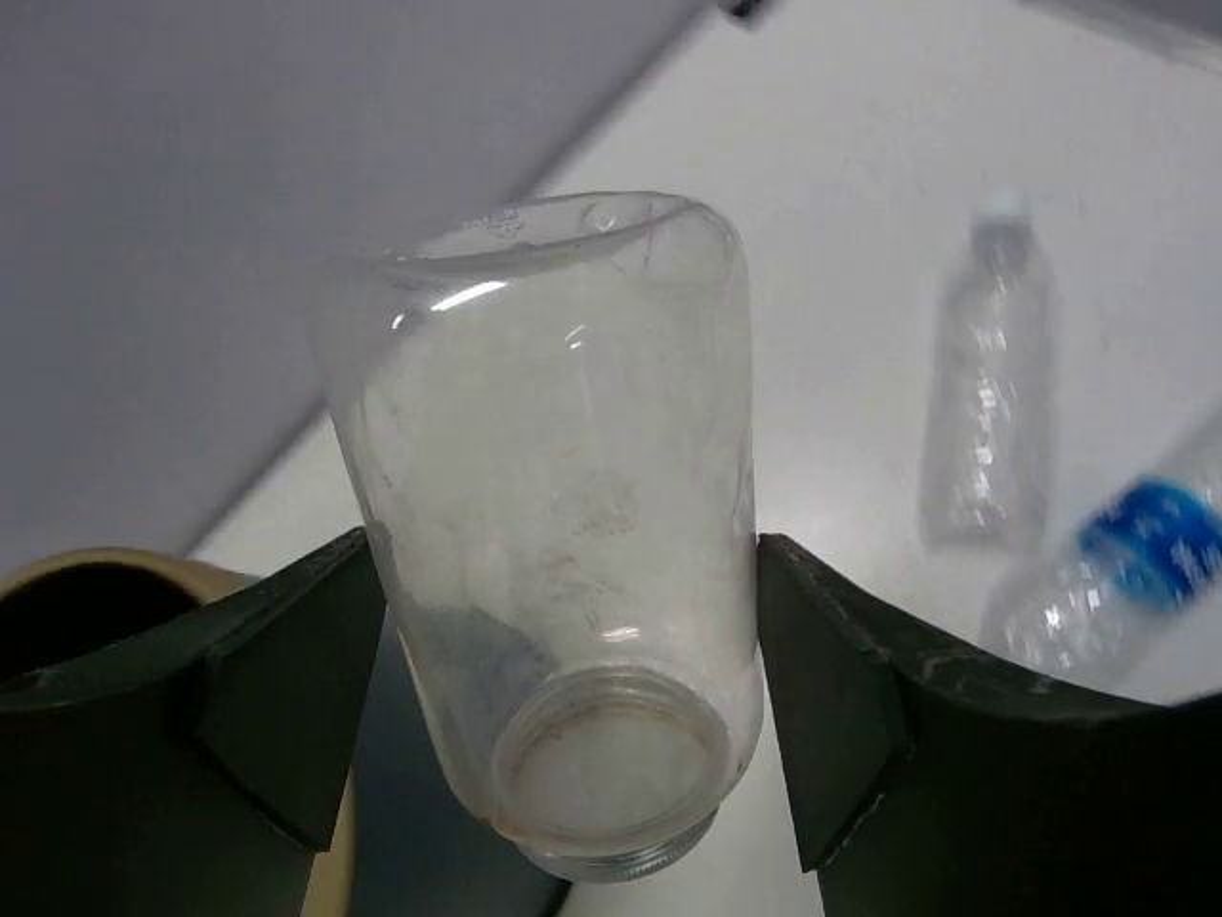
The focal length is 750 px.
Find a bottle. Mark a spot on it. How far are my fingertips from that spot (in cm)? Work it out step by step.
Where the fingertips would meet: pixel (569, 550), depth ≈ 14.9 cm
Bottle: pixel (986, 472), depth ≈ 44.6 cm
Forward = object depth - fingertip depth = 44.6 - 14.9 = 29.7 cm
Right of the fingertips ≈ 23.9 cm
Down from the fingertips ≈ -1.3 cm
Distance = √(forward² + right² + down²) = √(29.7² + 23.9² + (-1.3)²) = 38.1 cm
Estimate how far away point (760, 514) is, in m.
0.483
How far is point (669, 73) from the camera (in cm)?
61.5
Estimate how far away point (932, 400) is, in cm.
47.0
